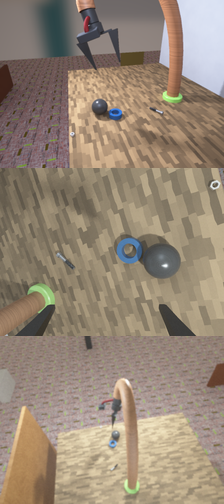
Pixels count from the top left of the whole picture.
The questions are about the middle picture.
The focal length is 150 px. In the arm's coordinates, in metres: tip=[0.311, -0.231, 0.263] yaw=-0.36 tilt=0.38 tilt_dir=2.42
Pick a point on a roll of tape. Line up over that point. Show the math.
Roll of tape: at (124, 255)
Spot straight below the gripper: (144, 255)
Gap right in the image ≈ -0.040 m
Gap up in the image ≈ 0.000 m
Image right, in the arm's axes = (cos(yaw), sin(yaw)) = (cos(-0.36), sin(-0.36)) = (0.936, -0.352)
Image up, in the arm's axes = (-sin(yaw), cos(yaw)) = (0.352, 0.936)
Move = gap right × image right + gap up × image up = -0.040 × (0.936, -0.352) + 0.000 × (0.352, 0.936) = (-0.037, 0.014) m
Target = tip + move = (0.311, -0.231) + (-0.037, 0.014) = (0.274, -0.217) m
Distance to move = √((-0.037)² + 0.014²) = 0.040 m
Lined up already (within 0.02 m)? 0.040 ≥ 0.02, so no
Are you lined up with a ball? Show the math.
Ball: at (161, 260)
Spot straight below the gripper: (144, 255)
Gap right in the image ≈ 0.038 m
Gap up in the image ≈ 0.008 m, ignoring height (the point only appears below the landing spot because of the viewpoint)
Image right, in the arm's axes = (cos(yaw), sin(yaw)) = (cos(-0.36), sin(-0.36)) = (0.936, -0.352)
Image up, in the arm's axes = (-sin(yaw), cos(yaw)) = (0.352, 0.936)
Move = gap right × image right + gap up × image up = 0.038 × (0.936, -0.352) + 0.008 × (0.352, 0.936) = (0.038, -0.006) m
Target = tip + move = (0.311, -0.231) + (0.038, -0.006) = (0.349, -0.237) m
Distance to move = √(0.038² + (-0.006)²) = 0.038 m
Lined up (within 0.02 m)? 0.038 ≥ 0.02, so no
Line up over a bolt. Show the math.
Bolt: at (65, 260)
Spot straight below the gripper: (144, 255)
Gap right in the image ≈ -0.199 m
Gap up in the image ≈ -0.025 m
Image right, in the arm's axes = (cos(yaw), sin(yaw)) = (cos(-0.36), sin(-0.36)) = (0.936, -0.352)
Image up, in the arm's axes = (-sin(yaw), cos(yaw)) = (0.352, 0.936)
Move = gap right × image right + gap up × image up = -0.199 × (0.936, -0.352) + (-0.025) × (0.352, 0.936) = (-0.195, 0.047) m
Target = tip + move = (0.311, -0.231) + (-0.195, 0.047) = (0.116, -0.184) m
Distance to move = √((-0.195)² + 0.047²) = 0.201 m
Lined up already (within 0.02 m)? 0.201 ≥ 0.02, so no
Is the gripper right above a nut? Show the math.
Nut: at (216, 182)
Spot straight below the gripper: (144, 255)
Gap right in the image ≈ 0.115 m
Gap up in the image ≈ 0.135 m
Image right, in the arm's axes = (cos(yaw), sin(yaw)) = (cos(-0.36), sin(-0.36)) = (0.936, -0.352)
Image up, in the arm's axes = (-sin(yaw), cos(yaw)) = (0.352, 0.936)
Move = gap right × image right + gap up × image up = 0.115 × (0.936, -0.352) + 0.135 × (0.352, 0.936) = (0.155, 0.086) m
Target = tip + move = (0.311, -0.231) + (0.155, 0.086) = (0.466, -0.145) m
Distance to move = √(0.155² + 0.086²) = 0.177 m
Lined up (within 0.02 m)? 0.177 ≥ 0.02, so no
